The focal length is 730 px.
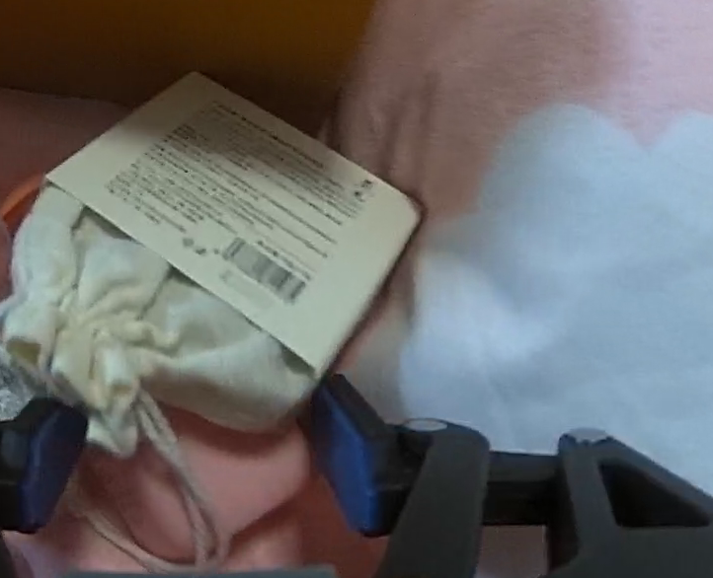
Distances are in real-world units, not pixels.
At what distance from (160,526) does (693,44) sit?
5.59 inches

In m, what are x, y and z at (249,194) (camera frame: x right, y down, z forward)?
(-0.022, -0.019, 0.150)

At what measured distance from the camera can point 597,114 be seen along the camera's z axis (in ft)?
0.430

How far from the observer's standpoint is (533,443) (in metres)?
0.137

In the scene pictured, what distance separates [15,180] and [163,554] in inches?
4.26

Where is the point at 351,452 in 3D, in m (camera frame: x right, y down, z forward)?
(0.000, 0.023, 0.103)

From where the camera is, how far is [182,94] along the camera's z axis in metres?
0.161

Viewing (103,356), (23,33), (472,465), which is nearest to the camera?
(472,465)

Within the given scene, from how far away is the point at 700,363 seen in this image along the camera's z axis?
119 mm

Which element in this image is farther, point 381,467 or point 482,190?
point 482,190

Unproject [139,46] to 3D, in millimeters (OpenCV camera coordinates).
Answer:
(-52, -60, 170)

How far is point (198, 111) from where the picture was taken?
15.9 cm

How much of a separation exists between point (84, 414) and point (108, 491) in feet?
0.114

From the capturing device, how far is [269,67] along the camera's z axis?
6.84 inches

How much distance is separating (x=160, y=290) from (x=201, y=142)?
3.8 centimetres

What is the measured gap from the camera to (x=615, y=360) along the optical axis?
0.128m

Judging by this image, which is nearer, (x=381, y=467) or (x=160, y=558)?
(x=381, y=467)

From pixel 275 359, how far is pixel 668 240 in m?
0.074

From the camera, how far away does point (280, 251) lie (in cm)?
14.4

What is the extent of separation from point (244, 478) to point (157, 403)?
2.7cm

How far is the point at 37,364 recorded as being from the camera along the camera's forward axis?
11.9 centimetres

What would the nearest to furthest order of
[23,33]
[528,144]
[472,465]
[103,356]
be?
[472,465], [103,356], [528,144], [23,33]

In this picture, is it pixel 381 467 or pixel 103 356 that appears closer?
pixel 381 467
